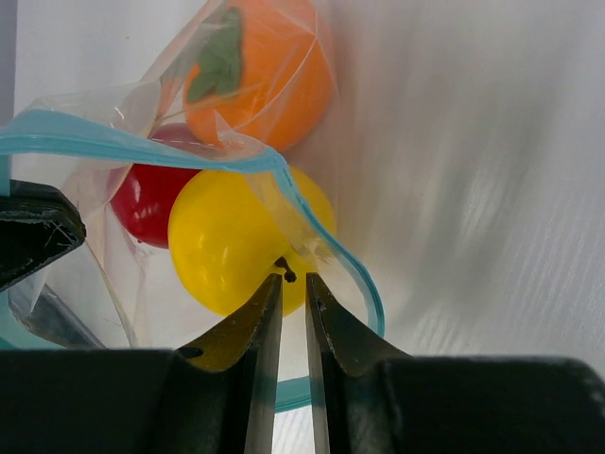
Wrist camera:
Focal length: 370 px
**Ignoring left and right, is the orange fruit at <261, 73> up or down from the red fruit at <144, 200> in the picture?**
up

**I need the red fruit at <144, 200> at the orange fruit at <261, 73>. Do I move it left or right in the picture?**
right

